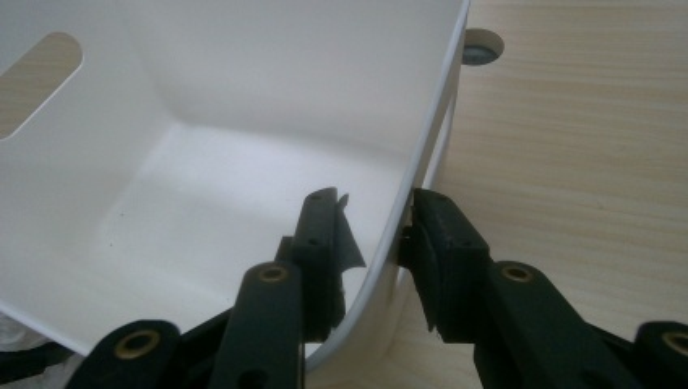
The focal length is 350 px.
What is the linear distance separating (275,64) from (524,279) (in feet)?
0.736

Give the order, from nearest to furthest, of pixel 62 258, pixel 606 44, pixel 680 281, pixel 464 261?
pixel 464 261 → pixel 680 281 → pixel 62 258 → pixel 606 44

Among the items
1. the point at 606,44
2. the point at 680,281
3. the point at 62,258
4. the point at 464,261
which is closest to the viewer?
the point at 464,261

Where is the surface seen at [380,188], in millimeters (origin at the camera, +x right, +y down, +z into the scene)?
(26, -4, 252)

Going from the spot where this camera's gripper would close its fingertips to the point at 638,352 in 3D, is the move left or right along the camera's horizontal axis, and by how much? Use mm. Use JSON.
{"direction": "right", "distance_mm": 38}

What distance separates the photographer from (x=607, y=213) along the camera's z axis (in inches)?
8.66

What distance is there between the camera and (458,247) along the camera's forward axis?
7.1 centimetres

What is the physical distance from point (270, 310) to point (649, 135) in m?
0.293

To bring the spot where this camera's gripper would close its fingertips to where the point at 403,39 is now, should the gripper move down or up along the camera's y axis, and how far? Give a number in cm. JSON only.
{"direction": "up", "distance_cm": 9.5}

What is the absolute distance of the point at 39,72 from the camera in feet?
1.325

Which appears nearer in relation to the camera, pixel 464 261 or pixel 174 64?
pixel 464 261

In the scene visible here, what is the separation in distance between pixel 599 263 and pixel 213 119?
29.7 centimetres

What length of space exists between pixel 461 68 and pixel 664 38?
155 mm

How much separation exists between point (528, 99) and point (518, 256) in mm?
129

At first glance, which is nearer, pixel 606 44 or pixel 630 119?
pixel 630 119

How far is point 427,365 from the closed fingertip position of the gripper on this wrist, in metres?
0.128

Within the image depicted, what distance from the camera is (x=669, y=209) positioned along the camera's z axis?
0.705 feet

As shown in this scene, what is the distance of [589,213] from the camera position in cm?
22.2

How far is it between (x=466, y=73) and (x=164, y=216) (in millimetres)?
268

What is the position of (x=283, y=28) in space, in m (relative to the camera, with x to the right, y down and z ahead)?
(-0.039, -0.106, 0.225)

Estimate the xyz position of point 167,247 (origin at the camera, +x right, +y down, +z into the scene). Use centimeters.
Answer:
(-12.8, 3.9, 25.7)

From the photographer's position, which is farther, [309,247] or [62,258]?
[62,258]

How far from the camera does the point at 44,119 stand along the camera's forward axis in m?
0.234

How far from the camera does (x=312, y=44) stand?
226mm

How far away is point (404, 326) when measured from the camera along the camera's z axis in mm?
207

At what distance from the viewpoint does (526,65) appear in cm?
28.7

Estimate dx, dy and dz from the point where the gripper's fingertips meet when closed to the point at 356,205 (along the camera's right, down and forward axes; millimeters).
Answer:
(0, 1, 136)
